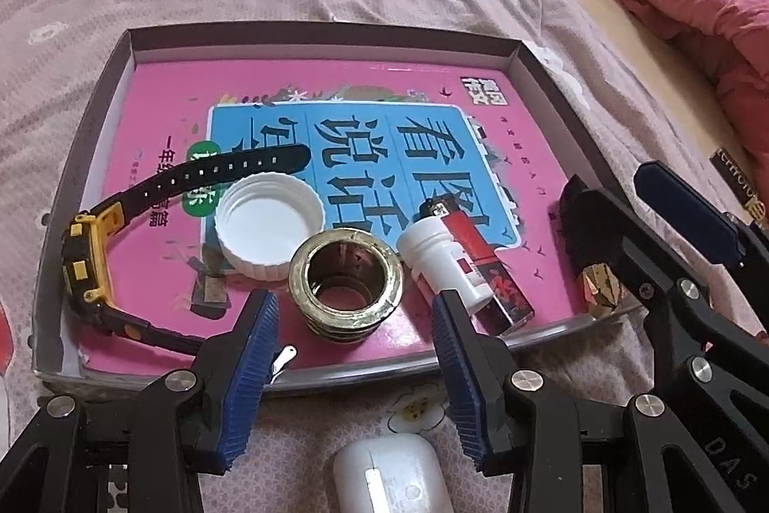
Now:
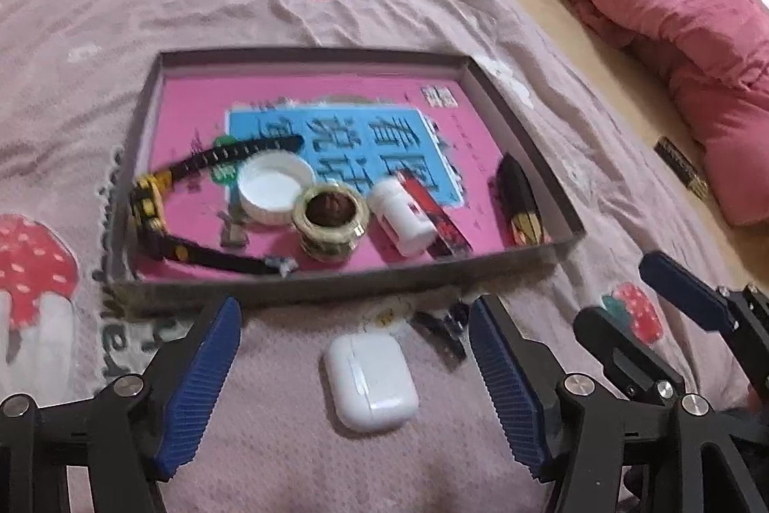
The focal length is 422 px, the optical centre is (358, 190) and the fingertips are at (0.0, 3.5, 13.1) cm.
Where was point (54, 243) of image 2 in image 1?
out of view
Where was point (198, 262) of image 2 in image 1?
[155, 343]
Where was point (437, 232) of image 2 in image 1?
[492, 295]
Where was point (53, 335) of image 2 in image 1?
out of view
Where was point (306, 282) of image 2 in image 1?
[312, 378]
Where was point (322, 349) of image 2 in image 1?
[330, 455]
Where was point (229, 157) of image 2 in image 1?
[206, 177]
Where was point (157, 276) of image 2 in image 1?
[106, 356]
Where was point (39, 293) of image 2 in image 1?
out of view
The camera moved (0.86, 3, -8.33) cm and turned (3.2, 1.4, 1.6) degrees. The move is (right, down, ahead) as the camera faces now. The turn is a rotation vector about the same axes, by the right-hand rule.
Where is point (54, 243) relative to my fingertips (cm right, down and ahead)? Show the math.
Same point in image 1: out of view, so can't triangulate
Estimated depth ≈ 21.9 cm
Right of the camera ≈ -19.6 cm
Down from the camera ≈ 3.4 cm
Offset = (right, down, depth) − fingertips = (-19.6, 3.4, 21.9) − (0.0, 3.5, 13.1) = (-19.6, -0.1, 8.8) cm
Between the fingers? no
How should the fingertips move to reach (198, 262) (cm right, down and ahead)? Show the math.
Same point in image 1: (155, 343)
Lens distortion: too large to triangulate
Estimated depth ≈ 22.2 cm
Right of the camera ≈ -9.0 cm
Down from the camera ≈ 4.0 cm
Offset = (right, down, depth) − fingertips = (-9.0, 4.0, 22.2) − (0.0, 3.5, 13.1) = (-9.0, 0.5, 9.1) cm
Between the fingers? no
